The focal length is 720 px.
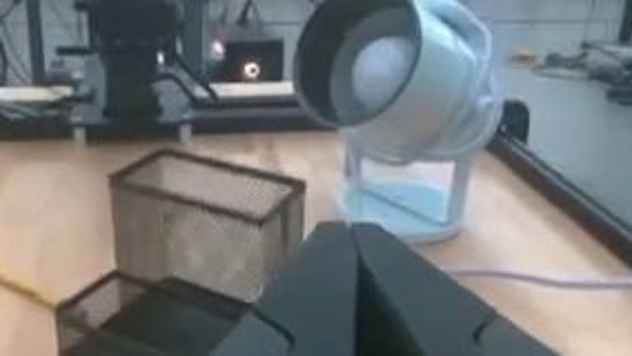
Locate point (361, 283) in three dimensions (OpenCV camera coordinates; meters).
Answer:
(0.005, 0.012, 0.087)

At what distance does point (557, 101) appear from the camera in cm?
384.4

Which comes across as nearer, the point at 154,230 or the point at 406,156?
the point at 154,230

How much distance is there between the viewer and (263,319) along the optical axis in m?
0.075

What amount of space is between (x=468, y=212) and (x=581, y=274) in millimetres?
116

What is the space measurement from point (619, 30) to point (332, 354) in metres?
4.845

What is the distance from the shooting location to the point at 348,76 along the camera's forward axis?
0.557 m

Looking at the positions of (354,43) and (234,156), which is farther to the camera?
(234,156)

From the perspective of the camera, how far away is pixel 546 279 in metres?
0.509

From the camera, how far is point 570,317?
487mm

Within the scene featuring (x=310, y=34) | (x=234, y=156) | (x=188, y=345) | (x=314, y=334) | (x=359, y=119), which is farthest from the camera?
(x=234, y=156)

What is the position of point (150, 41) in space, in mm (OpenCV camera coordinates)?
(-169, -139, 720)

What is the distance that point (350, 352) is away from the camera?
0.070 metres

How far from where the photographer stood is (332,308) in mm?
79

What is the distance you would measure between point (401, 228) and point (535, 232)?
11.2cm

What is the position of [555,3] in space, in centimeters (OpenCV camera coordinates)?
(155.9, -114.9, 477.5)

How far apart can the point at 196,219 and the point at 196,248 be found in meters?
0.019

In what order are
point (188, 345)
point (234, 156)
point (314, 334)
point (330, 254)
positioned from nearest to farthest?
point (314, 334) → point (330, 254) → point (188, 345) → point (234, 156)

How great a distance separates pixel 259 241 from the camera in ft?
1.272

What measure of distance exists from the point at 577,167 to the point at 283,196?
9.288 feet

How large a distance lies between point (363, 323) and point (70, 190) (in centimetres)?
58.1

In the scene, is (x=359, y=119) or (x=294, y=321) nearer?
(x=294, y=321)

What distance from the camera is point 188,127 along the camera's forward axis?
2.447 ft
